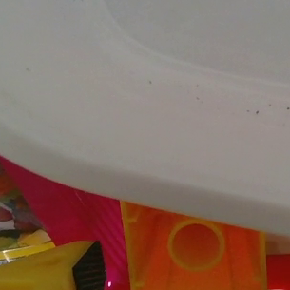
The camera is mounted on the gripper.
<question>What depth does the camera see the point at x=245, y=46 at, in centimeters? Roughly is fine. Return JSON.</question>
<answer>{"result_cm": 11}</answer>
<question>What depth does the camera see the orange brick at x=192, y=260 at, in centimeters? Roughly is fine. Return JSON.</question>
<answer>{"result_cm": 9}</answer>
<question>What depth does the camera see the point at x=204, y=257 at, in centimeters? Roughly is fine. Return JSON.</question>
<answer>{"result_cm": 9}</answer>
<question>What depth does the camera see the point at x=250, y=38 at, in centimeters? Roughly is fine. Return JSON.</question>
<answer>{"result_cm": 11}</answer>
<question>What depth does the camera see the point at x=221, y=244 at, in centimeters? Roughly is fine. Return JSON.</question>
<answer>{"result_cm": 9}</answer>
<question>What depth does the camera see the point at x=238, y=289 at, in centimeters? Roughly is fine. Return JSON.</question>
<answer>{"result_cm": 9}</answer>
